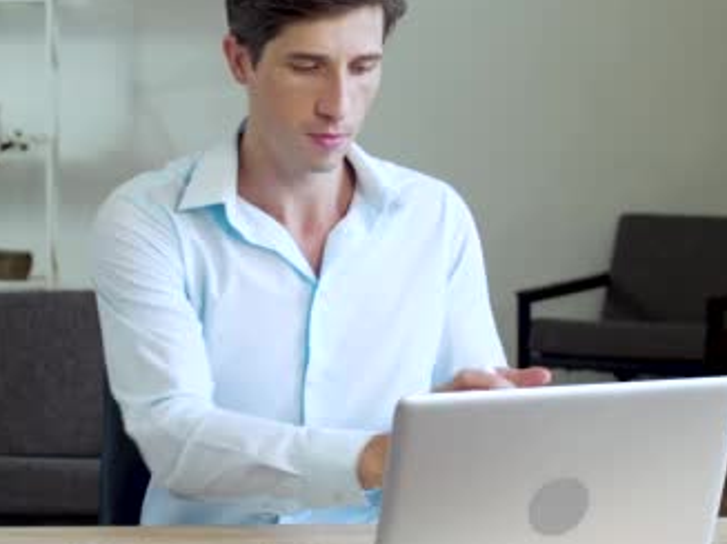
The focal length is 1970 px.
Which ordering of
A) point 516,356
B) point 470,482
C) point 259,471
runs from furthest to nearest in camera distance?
point 516,356
point 259,471
point 470,482

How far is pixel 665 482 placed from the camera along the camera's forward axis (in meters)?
1.74

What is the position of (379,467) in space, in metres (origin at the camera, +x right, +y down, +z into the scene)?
(0.02, 0.20, 1.97)

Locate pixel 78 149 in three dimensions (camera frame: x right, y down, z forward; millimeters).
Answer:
(-961, -413, 6626)

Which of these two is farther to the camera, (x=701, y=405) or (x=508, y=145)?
(x=508, y=145)

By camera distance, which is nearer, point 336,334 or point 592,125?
point 336,334

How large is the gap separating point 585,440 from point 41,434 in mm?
2776

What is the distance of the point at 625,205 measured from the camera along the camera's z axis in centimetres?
673

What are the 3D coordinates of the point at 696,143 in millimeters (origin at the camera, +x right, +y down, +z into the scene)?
(1132, -438, 6713)

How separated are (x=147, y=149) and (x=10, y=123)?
48 centimetres

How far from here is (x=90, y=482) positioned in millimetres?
4048

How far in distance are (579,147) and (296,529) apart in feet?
15.5

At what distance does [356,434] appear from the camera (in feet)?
6.63

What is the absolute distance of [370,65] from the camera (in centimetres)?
223

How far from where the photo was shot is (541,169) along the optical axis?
22.0ft

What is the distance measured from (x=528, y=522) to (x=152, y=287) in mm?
743

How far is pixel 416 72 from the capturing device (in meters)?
6.65

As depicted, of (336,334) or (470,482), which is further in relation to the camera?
(336,334)

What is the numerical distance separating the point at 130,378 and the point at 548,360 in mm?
3870

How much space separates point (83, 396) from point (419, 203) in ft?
6.53

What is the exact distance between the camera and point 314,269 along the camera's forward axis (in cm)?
240

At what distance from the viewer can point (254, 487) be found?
210 centimetres

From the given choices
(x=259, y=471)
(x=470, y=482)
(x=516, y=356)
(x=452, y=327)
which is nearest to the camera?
(x=470, y=482)
